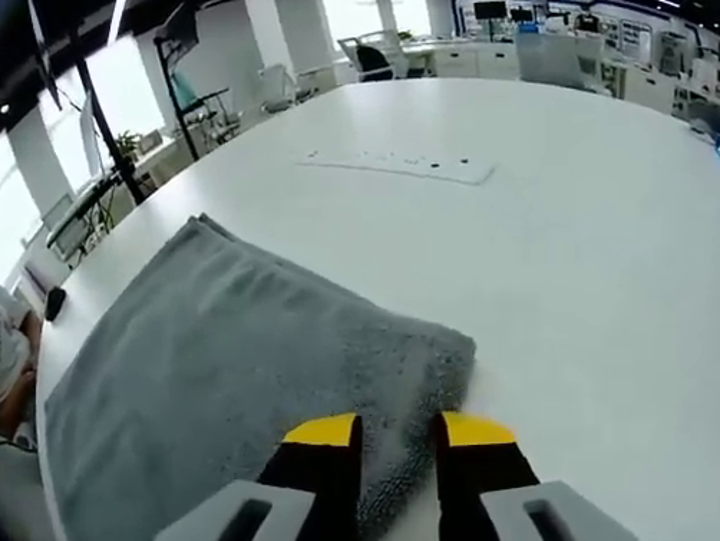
From where this photo was taken, how far away is point (240, 333)?
A) 18.2 centimetres
B) 29.7 centimetres
C) 11.1 centimetres
A
how far between point (588, 121) and point (214, 292)
A) 56.7 centimetres
B) 27.7 centimetres
C) 13.5 centimetres
A
depth of point (580, 302)
A) 14.7 centimetres
B) 42.2 centimetres
C) 24.9 centimetres
A
